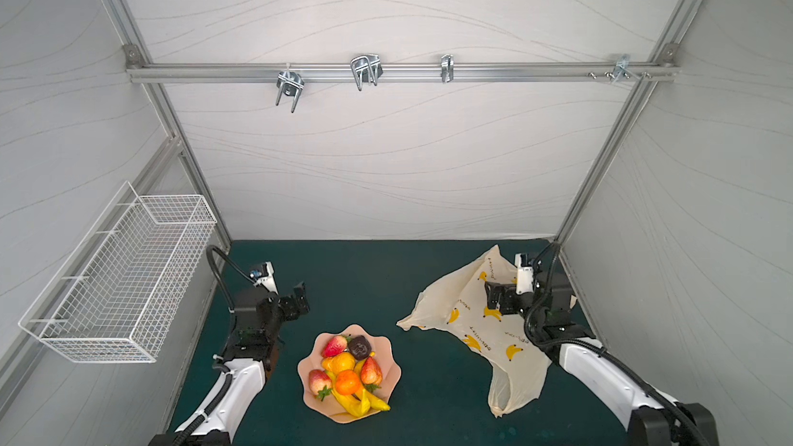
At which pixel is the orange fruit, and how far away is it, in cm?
(347, 382), 83.0 cm
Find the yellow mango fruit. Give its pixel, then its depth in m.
(344, 361), 0.880 m
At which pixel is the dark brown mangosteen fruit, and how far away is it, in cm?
(360, 347), 89.6 cm
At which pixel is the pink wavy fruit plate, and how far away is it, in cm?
(350, 379), 83.6 cm
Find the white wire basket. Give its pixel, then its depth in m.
(118, 297), 0.697 m
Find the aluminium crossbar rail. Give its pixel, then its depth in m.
(390, 70), 0.808 m
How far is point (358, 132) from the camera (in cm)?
96.2
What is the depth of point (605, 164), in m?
1.025
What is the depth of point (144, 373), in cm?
82.5
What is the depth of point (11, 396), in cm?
50.4
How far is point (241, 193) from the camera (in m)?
1.105
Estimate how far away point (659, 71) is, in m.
0.808
